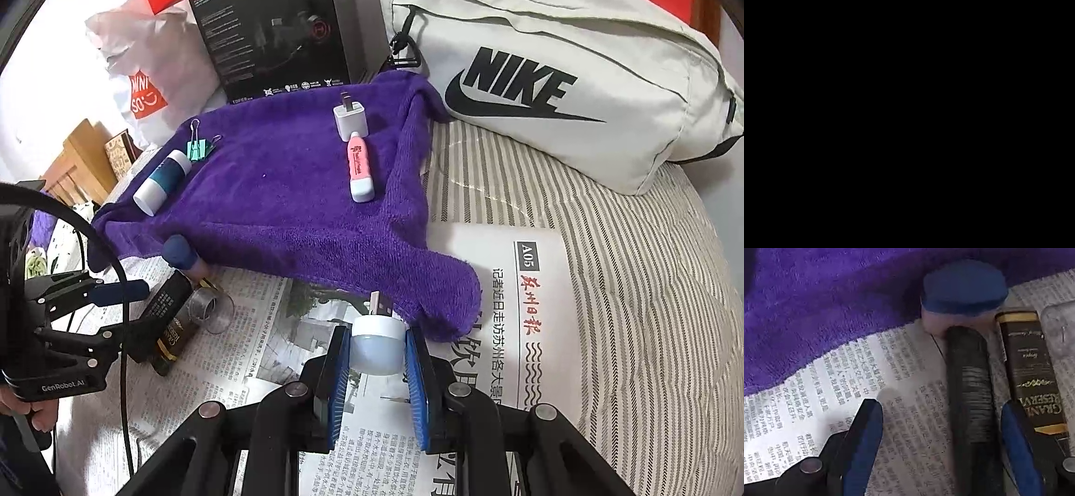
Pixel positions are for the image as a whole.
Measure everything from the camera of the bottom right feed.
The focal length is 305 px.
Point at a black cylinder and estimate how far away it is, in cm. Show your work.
Position in the image: (977, 422)
Edges: (949, 424), (997, 419)
Span in pixels = √((997 - 949)² + (424 - 419)²) = 48 px
Real span ≈ 1.9 cm
Depth = focal length × real span / span in pixels = 305 × 1.9 / 48 = 12.1 cm
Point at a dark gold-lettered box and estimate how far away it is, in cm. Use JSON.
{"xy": [1034, 372], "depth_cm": 12.9}
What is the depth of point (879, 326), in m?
0.140
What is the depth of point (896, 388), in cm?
13.2
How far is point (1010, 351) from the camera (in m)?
0.135
